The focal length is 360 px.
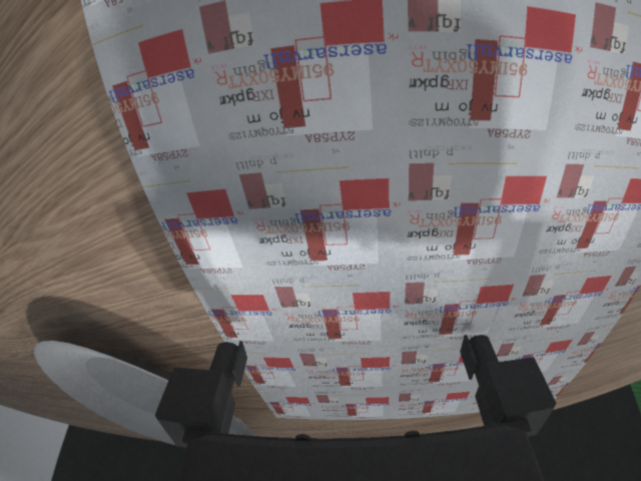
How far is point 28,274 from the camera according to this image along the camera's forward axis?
160 millimetres

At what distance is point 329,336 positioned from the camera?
0.524 feet

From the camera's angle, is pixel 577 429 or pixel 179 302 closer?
pixel 179 302

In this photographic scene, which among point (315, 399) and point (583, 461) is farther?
point (583, 461)

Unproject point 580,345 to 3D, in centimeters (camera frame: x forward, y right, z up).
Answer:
(15.7, 14.4, -6.0)

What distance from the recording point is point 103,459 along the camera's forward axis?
753mm

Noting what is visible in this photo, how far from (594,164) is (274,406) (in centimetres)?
22.8

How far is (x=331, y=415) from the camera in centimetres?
22.9

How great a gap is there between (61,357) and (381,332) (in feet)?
0.736

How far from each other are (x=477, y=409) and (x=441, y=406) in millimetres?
31

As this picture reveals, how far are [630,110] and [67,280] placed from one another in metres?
0.250

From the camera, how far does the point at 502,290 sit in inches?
5.13

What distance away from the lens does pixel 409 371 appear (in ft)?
0.584

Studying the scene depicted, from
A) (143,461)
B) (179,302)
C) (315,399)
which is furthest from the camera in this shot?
(143,461)

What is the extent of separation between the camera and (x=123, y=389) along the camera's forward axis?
240 millimetres

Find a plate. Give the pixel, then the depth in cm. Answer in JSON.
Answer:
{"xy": [112, 386], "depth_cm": 24.1}

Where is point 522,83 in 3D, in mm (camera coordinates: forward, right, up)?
(77, 52, 42)

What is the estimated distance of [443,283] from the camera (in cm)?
13.0
